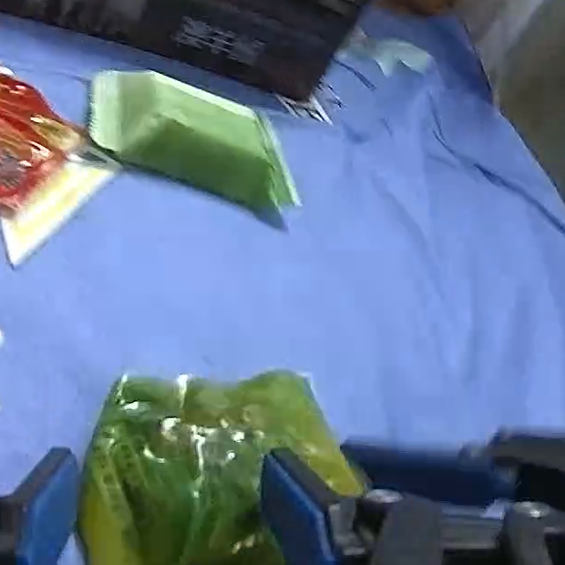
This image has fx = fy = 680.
<question>A curtain is raised over the photo from its bottom edge. Which of the crinkly green snack packet near (x=198, y=493) or the pale green packet near (x=193, y=133) gets covered first?
A) the crinkly green snack packet
B) the pale green packet</question>
<answer>A</answer>
<question>If the pale green packet near (x=193, y=133) were pushed a little toward the left edge of the frame, would it get farther from the centre?
A) yes
B) no</question>
<answer>A</answer>
